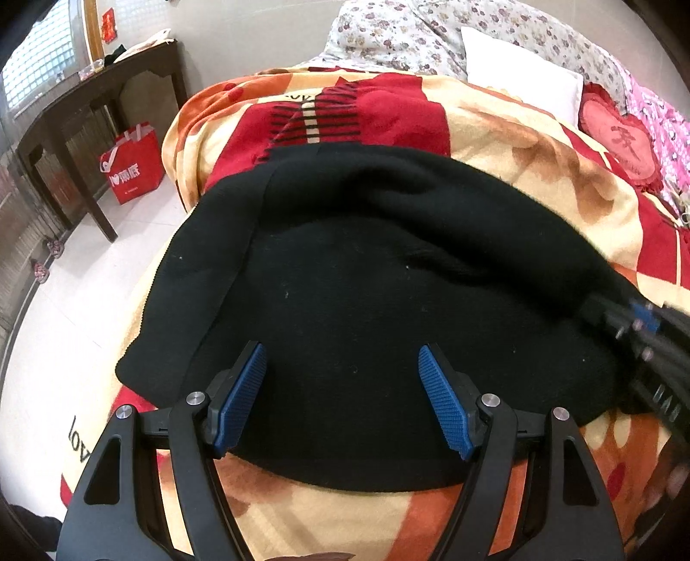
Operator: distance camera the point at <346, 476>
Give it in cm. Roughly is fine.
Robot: About 9 centimeters
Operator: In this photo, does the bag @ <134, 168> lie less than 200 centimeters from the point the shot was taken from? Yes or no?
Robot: Yes
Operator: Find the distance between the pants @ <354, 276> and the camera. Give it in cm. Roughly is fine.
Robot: About 14 centimeters
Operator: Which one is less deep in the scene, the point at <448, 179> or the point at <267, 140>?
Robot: The point at <448, 179>
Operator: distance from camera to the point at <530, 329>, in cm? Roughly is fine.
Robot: About 12 centimeters
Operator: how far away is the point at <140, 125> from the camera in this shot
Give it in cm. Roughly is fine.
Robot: About 103 centimeters
